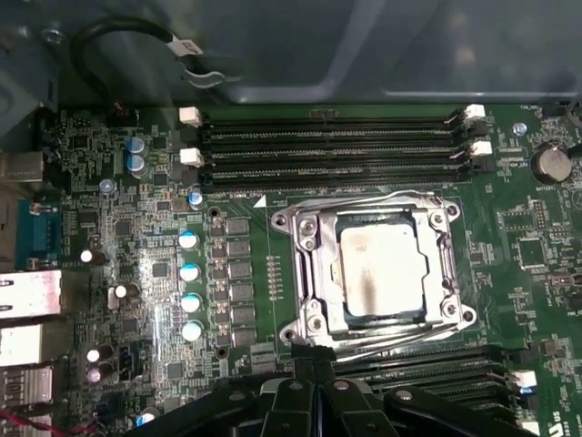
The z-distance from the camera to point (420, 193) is 19.4 centimeters.
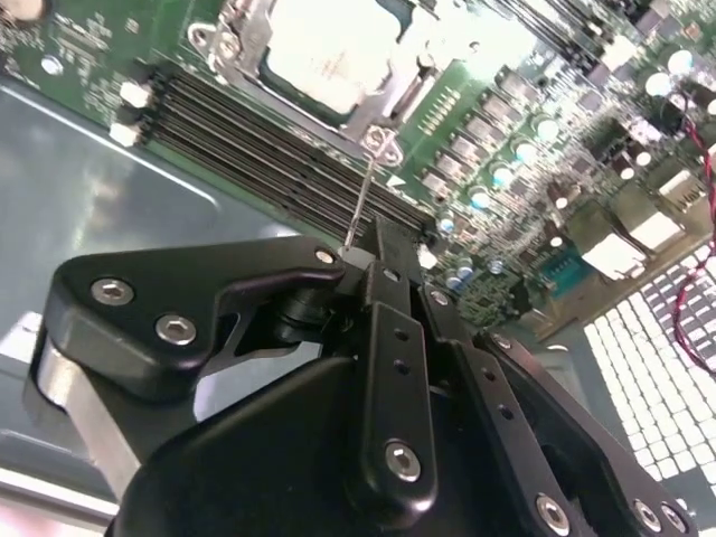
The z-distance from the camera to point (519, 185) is 21.0 centimeters.
